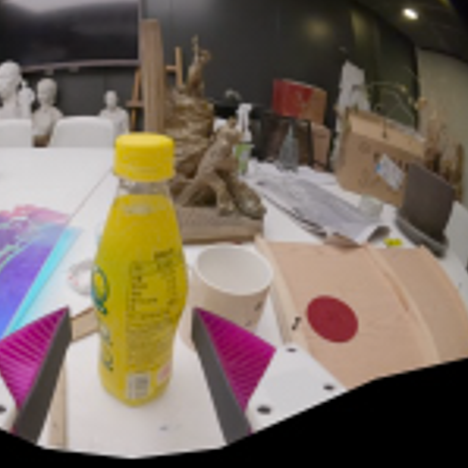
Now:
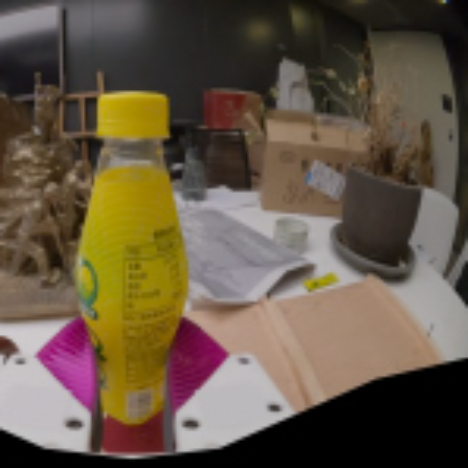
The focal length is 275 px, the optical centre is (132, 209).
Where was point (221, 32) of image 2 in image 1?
[291, 28]
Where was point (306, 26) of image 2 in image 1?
[364, 33]
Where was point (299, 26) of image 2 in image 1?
[359, 32]
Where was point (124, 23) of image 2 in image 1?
[202, 5]
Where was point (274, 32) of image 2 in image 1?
[337, 35]
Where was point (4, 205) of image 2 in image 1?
hidden
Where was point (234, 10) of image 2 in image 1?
[302, 9]
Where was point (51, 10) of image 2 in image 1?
out of view
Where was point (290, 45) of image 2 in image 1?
[351, 49]
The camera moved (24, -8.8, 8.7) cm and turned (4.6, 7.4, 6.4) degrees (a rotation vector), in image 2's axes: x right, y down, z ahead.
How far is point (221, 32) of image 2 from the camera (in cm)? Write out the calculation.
In image 1: (291, 28)
Lens distortion: too large to triangulate
Depth ≈ 201.2 cm
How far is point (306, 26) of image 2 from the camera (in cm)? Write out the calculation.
In image 1: (364, 33)
Lens distortion: too large to triangulate
Depth ≈ 202.9 cm
